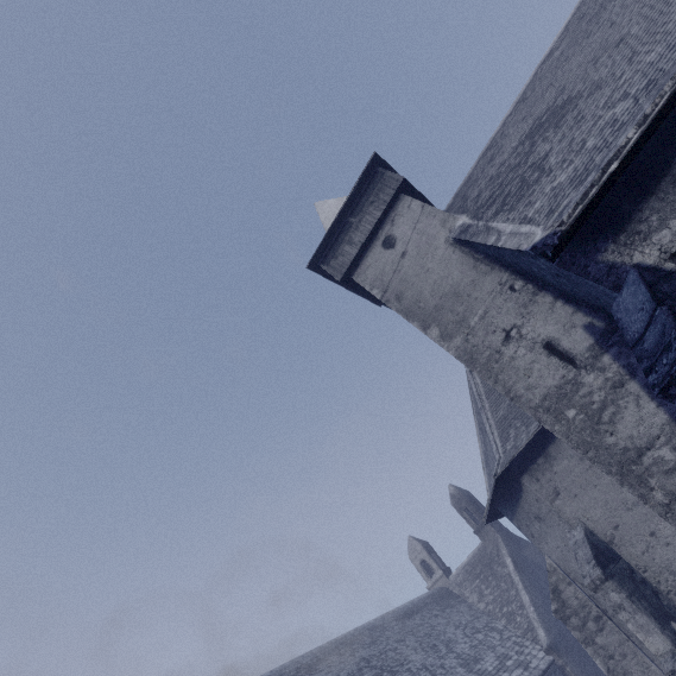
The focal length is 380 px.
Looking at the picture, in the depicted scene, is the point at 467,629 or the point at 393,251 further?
the point at 467,629

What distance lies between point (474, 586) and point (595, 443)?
75.4 ft

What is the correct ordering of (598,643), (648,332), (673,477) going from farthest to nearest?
(598,643), (673,477), (648,332)

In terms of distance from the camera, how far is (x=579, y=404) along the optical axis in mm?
7451

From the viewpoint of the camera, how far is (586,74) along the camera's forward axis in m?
8.31

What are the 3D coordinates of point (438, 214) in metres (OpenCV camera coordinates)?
(2.88, -3.50, 10.92)

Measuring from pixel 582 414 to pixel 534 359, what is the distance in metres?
1.42

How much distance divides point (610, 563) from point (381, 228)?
11.0m

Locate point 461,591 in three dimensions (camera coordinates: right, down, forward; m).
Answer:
(8.47, 17.23, 25.49)

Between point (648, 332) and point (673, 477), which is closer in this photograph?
point (648, 332)

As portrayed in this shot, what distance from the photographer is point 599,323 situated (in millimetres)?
7562

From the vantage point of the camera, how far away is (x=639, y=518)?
31.3 feet

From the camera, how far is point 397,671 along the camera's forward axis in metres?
16.2

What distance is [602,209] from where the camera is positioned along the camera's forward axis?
5787mm

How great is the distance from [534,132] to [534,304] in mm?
4241

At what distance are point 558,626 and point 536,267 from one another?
71.0 feet

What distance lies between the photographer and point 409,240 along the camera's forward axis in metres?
11.4

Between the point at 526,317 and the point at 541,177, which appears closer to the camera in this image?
the point at 541,177

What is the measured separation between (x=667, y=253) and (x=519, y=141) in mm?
6055

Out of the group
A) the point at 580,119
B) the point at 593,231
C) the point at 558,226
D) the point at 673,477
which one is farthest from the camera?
the point at 580,119

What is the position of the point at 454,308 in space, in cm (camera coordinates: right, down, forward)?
(302, -76, 984)

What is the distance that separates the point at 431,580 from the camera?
1108 inches

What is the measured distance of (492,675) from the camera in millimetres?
15757
